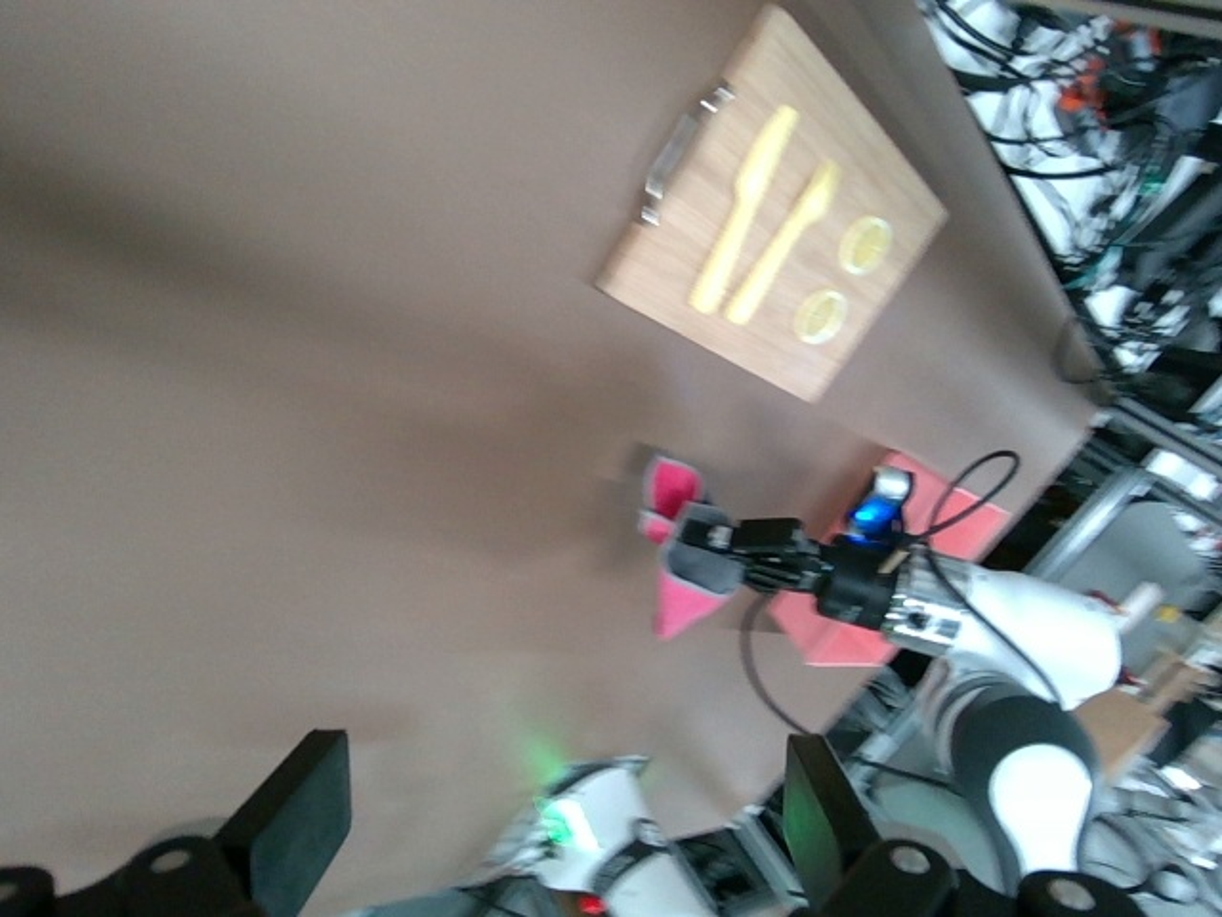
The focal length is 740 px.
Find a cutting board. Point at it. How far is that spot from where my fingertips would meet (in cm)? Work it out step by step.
Where the fingertips would meet: at (570, 746), depth ~ 16.4 cm
Cutting board: at (774, 71), depth ~ 54.9 cm
Forward = object depth - fingertip depth = 54.9 - 16.4 = 38.5 cm
Right of the fingertips ~ 12.8 cm
Down from the fingertips ~ -35.7 cm
Total distance = sqrt(forward**2 + right**2 + down**2) = sqrt(38.5**2 + 12.8**2 + (-35.7)**2) = 54.0 cm
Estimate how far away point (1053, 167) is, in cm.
82.9
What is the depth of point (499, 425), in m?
0.620
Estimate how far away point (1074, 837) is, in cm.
55.6
